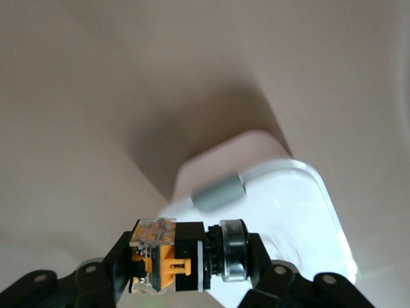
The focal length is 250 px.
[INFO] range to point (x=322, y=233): 34.8cm.
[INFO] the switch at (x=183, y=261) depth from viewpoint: 12.8cm.
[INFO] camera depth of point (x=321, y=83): 39.5cm.
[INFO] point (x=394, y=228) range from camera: 58.9cm.
